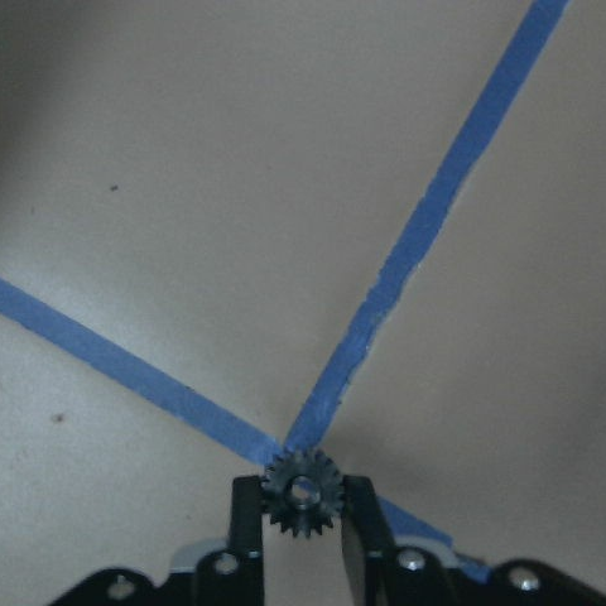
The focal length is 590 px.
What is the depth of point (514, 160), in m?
0.185
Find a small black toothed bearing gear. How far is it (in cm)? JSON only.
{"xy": [301, 482], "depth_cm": 15.1}
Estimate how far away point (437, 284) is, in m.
0.184
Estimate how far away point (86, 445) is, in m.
0.188
